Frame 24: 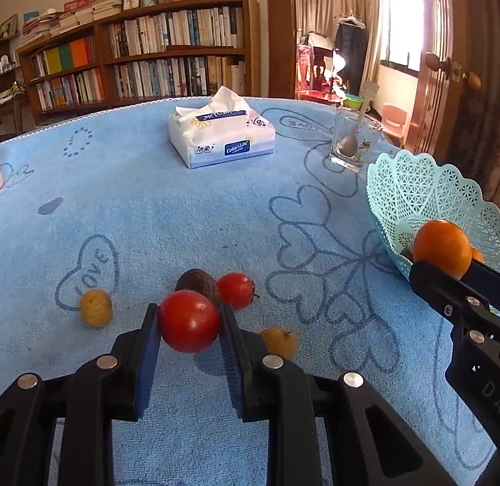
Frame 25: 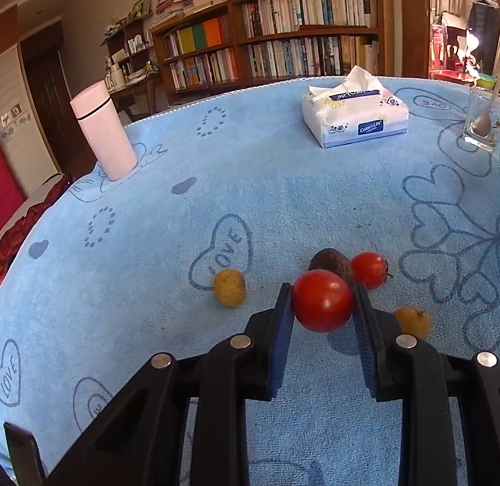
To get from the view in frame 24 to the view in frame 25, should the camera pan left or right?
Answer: left
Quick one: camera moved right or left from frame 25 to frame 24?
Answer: right
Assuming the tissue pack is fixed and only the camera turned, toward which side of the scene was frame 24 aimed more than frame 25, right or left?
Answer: right
